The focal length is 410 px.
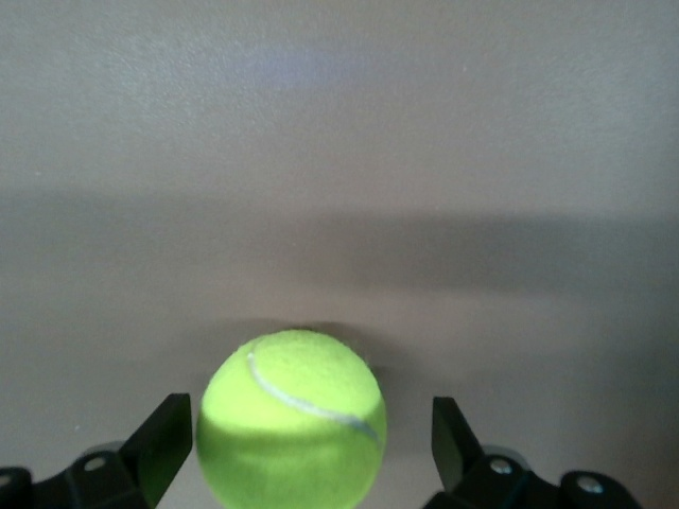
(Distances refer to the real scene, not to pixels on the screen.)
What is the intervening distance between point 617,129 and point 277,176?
126 millimetres

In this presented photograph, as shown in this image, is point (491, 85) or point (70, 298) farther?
point (70, 298)

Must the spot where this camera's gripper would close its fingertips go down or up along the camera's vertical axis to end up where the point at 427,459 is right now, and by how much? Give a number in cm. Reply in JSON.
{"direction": "down", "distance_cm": 3.1}

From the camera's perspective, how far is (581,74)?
14.5 centimetres

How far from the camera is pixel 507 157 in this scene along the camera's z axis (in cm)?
15.2

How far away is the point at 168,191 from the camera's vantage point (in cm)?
15.8

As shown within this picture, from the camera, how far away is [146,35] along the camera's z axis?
14.5 cm

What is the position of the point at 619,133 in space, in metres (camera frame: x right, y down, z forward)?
(0.101, -0.045, 0.149)

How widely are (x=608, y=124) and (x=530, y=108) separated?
0.096ft

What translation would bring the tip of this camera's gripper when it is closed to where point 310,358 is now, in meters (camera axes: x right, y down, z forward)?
(0.000, -0.024, -0.022)

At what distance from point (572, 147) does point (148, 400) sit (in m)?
0.201

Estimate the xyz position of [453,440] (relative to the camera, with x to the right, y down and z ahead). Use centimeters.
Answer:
(3.2, 5.4, 11.9)

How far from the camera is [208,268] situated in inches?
6.47

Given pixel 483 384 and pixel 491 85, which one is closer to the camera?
pixel 491 85

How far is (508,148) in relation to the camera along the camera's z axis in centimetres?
15.1

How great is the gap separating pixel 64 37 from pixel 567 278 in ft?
0.684

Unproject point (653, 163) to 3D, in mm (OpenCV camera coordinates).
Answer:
(115, -34, 151)

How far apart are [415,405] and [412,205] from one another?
0.283 ft

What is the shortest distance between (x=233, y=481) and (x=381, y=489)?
0.087 m

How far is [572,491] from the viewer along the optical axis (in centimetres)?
9.3

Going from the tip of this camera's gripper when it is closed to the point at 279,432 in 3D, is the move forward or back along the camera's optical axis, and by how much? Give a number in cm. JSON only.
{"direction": "back", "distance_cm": 3.7}

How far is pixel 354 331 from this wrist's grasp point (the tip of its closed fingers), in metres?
0.033

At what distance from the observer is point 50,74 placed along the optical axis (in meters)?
0.149

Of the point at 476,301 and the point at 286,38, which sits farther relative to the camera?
the point at 476,301

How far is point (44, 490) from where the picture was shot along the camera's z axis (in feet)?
0.336
